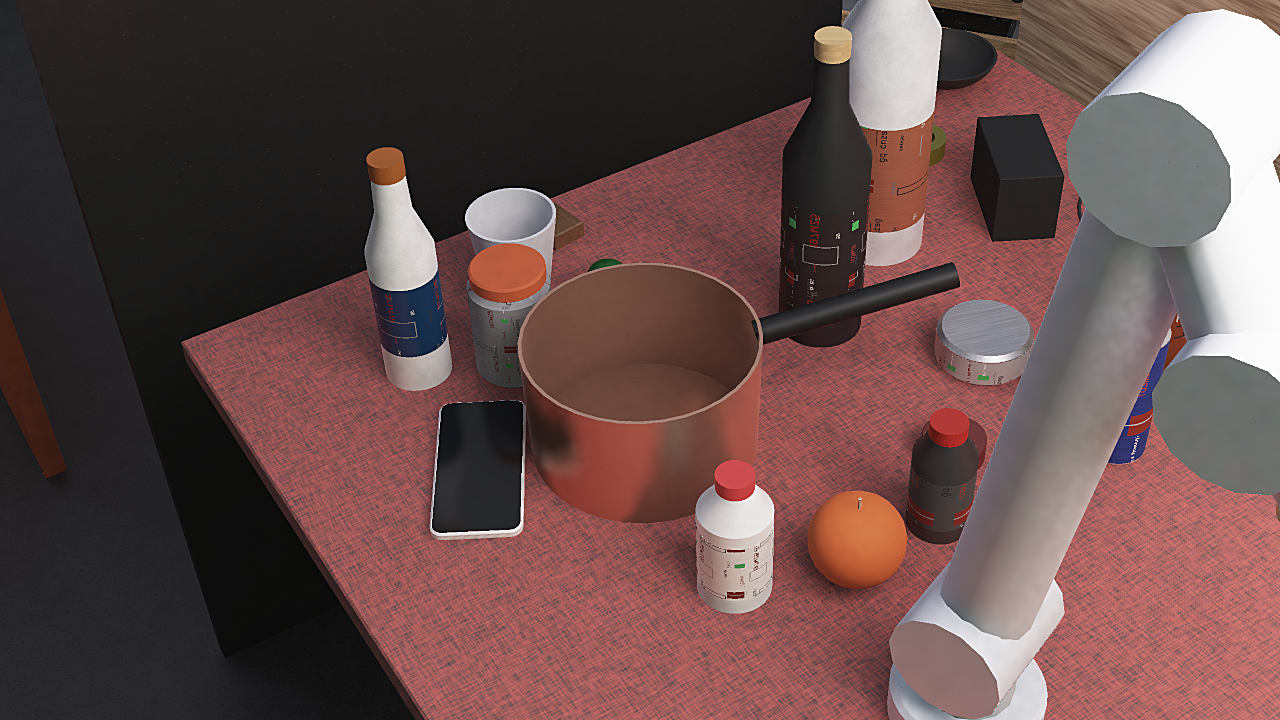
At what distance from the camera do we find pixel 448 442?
1439 mm

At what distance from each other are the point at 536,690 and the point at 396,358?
1.195ft

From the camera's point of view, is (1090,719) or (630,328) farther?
(630,328)

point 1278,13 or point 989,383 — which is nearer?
point 989,383

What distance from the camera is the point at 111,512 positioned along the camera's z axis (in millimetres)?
2415

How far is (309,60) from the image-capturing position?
1769 mm

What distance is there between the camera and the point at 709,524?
124.8 centimetres

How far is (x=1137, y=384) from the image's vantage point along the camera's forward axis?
3.072ft

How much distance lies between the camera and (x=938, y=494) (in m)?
1.307

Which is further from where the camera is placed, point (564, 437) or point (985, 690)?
point (564, 437)

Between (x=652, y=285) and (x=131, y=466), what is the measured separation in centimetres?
130.1

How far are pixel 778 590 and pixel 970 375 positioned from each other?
0.958ft

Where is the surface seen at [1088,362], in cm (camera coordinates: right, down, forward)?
(24.5, 0.1, 91.8)

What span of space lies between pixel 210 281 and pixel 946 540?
36.07 inches

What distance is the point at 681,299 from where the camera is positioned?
1.456 metres

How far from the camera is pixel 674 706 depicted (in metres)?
1.235

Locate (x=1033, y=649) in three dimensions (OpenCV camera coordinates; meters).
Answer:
(0.266, 0.196, 1.135)
